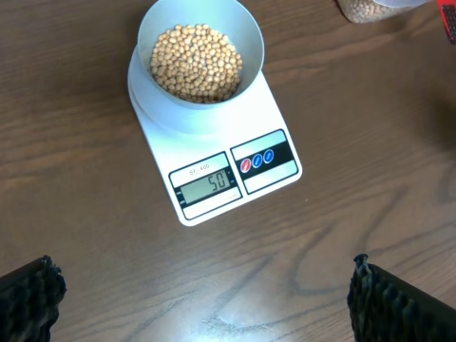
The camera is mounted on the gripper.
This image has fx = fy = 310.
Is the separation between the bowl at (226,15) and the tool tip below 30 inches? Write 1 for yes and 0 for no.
1
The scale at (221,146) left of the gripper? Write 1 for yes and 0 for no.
0
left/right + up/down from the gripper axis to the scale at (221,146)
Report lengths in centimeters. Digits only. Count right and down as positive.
(1.4, 5.3)
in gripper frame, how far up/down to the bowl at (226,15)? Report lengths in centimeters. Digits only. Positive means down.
-7.6
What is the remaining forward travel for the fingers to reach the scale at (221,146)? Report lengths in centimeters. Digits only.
24.6
